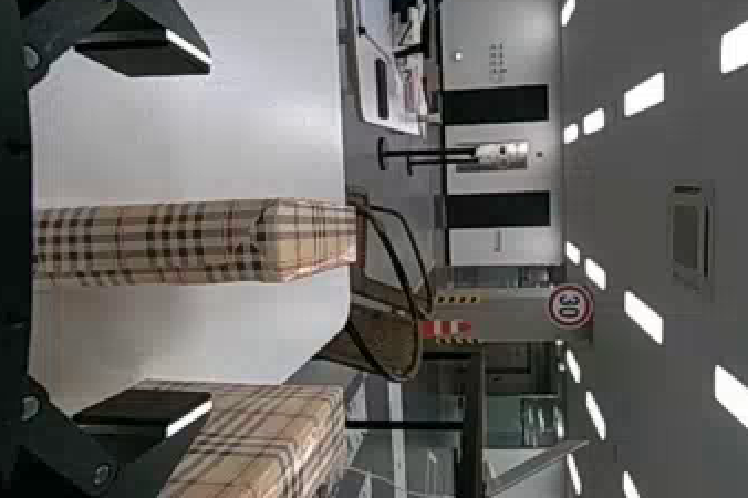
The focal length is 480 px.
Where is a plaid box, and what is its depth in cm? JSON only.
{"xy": [248, 240], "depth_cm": 16.5}
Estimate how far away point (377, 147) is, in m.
4.996
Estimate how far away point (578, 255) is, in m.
8.722
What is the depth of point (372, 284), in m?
2.010
